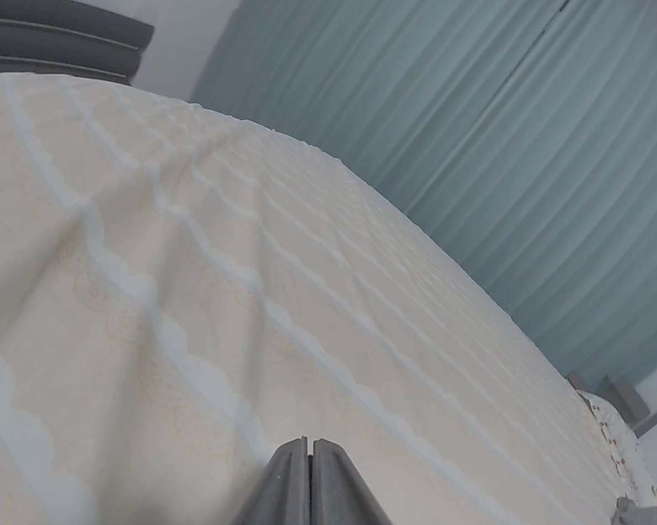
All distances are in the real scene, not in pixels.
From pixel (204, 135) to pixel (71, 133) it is 0.205 m.
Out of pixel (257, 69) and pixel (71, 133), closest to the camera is pixel (71, 133).
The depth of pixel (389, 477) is 0.130 m.
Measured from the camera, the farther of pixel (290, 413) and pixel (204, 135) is pixel (204, 135).
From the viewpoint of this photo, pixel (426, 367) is 0.255 m away.
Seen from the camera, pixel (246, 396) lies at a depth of 0.119 m.
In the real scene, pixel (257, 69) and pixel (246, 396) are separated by 1.961 m, point to point.
